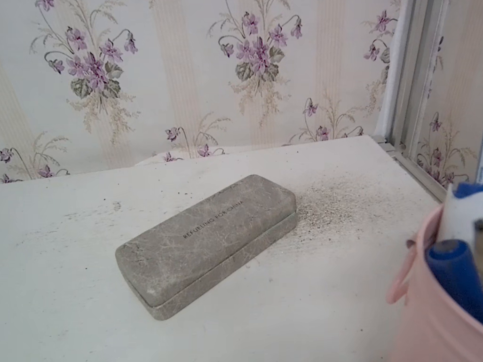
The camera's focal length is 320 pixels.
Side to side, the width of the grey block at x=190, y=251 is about 7.4 centimeters.
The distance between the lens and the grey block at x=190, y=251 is 26.2 centimeters.
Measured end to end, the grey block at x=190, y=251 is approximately 16.6 centimeters.
